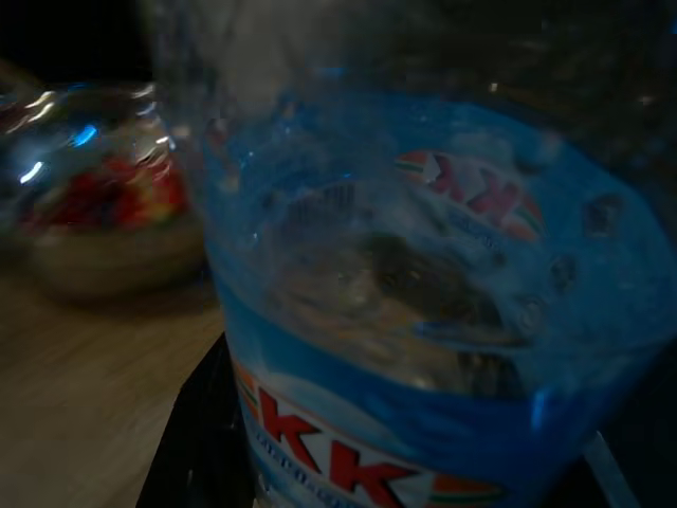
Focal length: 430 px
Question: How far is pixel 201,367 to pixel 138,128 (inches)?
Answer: 11.1 in

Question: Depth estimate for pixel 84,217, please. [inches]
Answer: 10.3 in

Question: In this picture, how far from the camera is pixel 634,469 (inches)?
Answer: 4.0 in

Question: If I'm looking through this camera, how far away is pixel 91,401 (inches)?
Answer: 7.8 in

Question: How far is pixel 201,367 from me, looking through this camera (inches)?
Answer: 2.9 in

